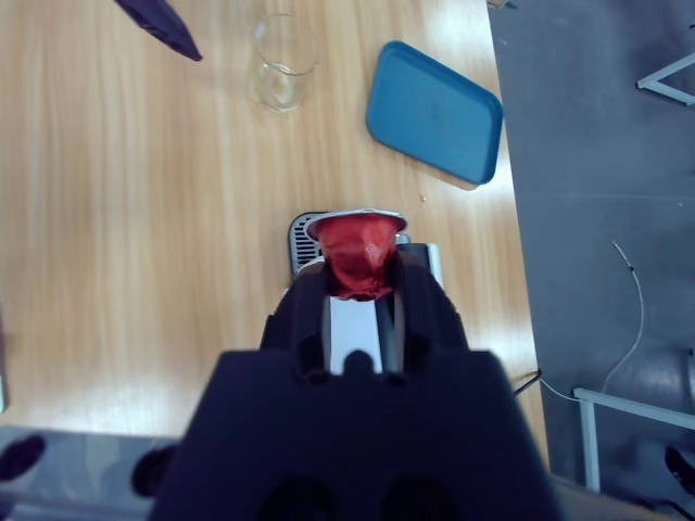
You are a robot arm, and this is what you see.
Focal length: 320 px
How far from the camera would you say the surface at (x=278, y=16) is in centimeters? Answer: 43.0
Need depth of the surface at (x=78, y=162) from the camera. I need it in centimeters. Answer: 33.5
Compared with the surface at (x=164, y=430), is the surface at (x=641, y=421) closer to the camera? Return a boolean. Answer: false
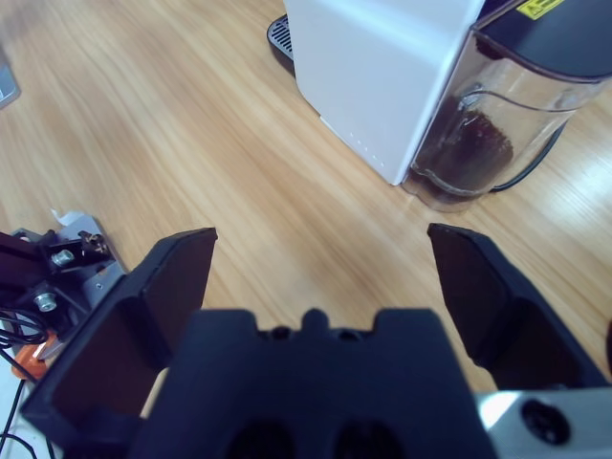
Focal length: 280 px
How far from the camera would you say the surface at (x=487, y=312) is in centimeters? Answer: 8.2
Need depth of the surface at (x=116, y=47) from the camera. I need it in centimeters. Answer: 39.3
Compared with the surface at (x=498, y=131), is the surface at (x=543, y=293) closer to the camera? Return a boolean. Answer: false
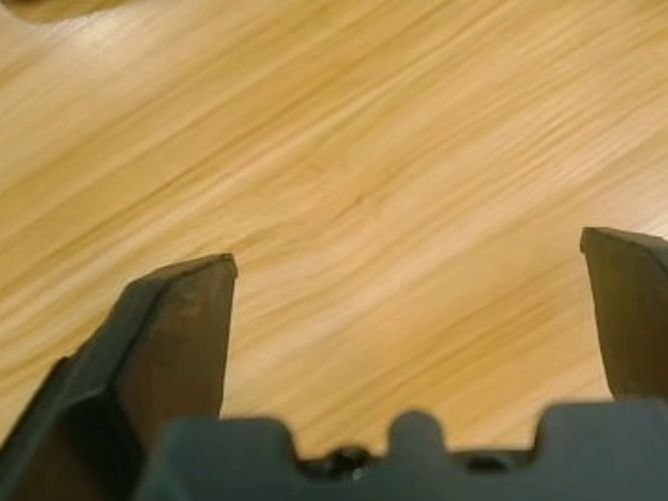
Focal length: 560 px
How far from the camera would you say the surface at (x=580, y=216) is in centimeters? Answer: 25.2
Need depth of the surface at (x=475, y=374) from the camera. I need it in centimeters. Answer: 25.4
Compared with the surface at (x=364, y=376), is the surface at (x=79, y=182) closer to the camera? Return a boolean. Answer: false
